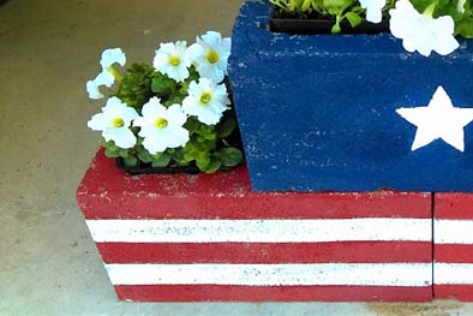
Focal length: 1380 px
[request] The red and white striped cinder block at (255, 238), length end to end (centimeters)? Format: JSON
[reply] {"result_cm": 37.0}
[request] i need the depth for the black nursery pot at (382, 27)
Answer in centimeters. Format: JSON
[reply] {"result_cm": 139.1}
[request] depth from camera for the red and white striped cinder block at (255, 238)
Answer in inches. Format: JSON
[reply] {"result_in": 58.4}
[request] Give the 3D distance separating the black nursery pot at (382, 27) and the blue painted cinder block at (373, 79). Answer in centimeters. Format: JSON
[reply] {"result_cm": 5.8}
